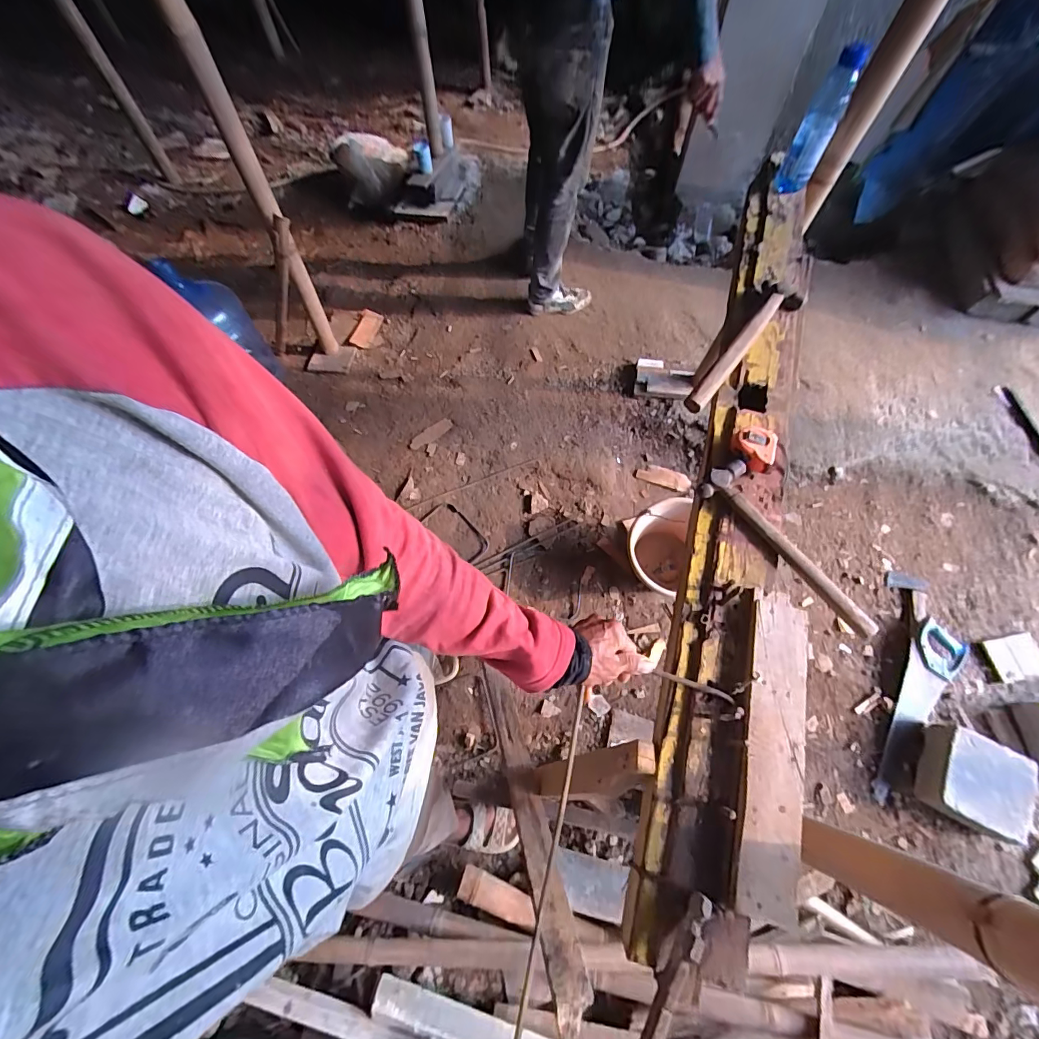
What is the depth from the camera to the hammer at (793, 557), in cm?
58.9
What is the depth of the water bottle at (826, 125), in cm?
84.4
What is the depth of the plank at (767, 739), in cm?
49.0
